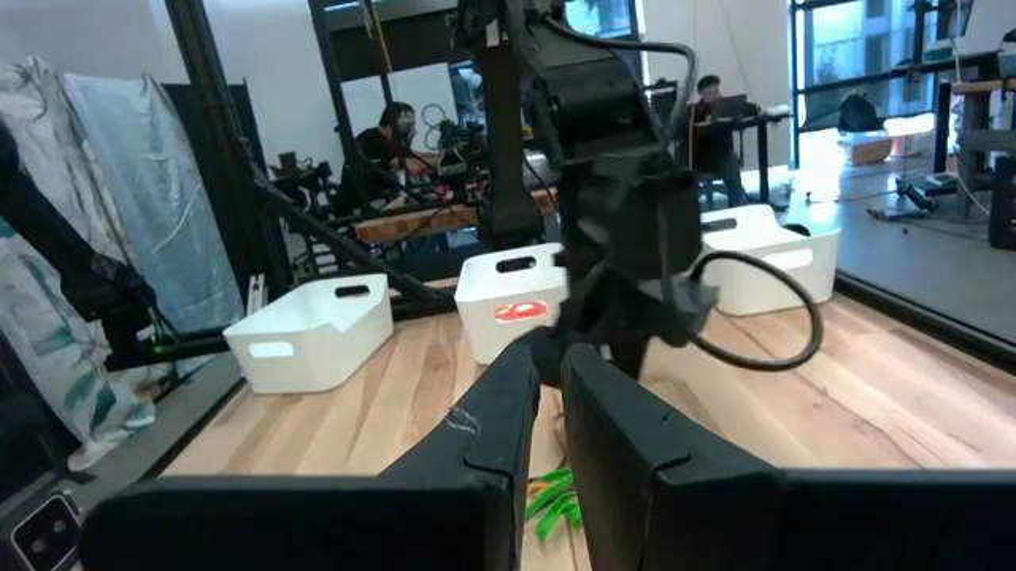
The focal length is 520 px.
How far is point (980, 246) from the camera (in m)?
2.554
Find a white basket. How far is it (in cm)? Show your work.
Position in the image: (305, 341)
Opposite edges: (244, 375), (388, 299)
Size in the image = sqrt((388 - 244)^2 + (375 - 299)^2) = 163 px
Real size: about 19.5 cm
Distance from the camera = focal length * real size / size in the image = 520 * 19.5 / 163 = 62.2 cm
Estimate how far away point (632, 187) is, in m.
0.291
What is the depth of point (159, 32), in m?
2.884
